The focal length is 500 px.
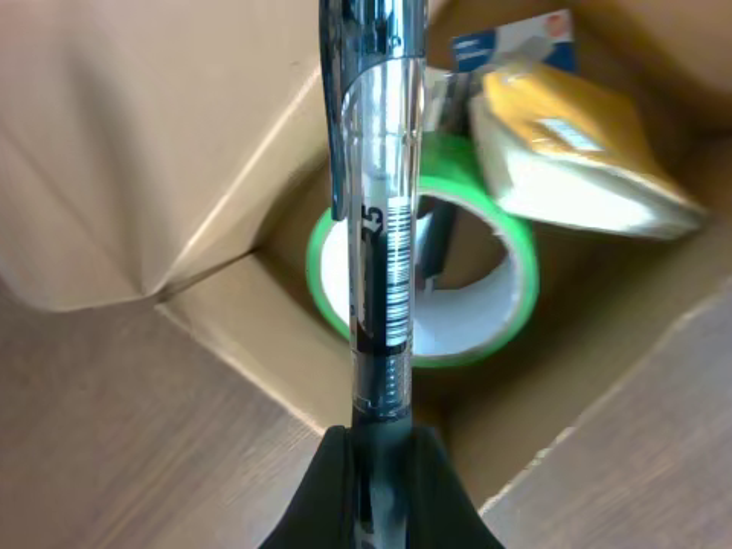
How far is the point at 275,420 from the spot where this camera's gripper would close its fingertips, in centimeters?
20.6

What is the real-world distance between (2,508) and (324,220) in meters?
0.310

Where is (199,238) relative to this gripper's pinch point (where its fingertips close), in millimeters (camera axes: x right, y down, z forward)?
(-58, -46, 69)

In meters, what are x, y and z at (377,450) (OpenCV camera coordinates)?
(0.002, 0.030, 0.083)

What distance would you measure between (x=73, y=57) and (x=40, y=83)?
0.74 inches

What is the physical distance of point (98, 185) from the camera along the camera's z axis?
17.9 cm

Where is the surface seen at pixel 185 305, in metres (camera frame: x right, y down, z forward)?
(-0.062, 0.011, 0.173)

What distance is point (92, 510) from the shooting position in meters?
0.318

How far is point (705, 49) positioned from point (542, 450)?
15.3 cm

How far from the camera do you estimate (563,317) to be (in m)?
0.225

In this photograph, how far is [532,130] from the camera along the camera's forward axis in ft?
0.544

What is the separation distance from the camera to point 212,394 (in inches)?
11.38

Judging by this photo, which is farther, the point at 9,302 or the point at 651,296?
the point at 9,302

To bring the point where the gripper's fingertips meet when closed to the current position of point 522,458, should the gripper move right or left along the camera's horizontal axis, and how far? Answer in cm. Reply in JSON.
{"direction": "right", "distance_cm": 5.2}

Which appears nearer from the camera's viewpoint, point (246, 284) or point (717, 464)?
point (246, 284)

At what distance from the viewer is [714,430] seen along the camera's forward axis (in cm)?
25.6

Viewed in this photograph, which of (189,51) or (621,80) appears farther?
(621,80)

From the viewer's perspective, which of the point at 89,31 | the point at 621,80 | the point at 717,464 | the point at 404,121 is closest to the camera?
the point at 404,121

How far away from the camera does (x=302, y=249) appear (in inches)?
10.23

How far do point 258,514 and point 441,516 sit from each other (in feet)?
0.917

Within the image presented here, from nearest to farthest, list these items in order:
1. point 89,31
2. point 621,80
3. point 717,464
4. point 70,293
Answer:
point 70,293 < point 89,31 < point 621,80 < point 717,464

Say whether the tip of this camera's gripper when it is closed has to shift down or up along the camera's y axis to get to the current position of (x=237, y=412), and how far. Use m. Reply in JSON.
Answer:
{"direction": "down", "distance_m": 0.046}

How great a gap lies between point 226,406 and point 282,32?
0.212 meters

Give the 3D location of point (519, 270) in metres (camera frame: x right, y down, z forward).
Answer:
(0.057, -0.001, 0.180)

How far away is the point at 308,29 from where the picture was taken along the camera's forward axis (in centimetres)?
14.7

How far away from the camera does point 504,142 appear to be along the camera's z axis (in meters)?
0.168

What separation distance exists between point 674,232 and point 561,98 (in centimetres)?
6.7
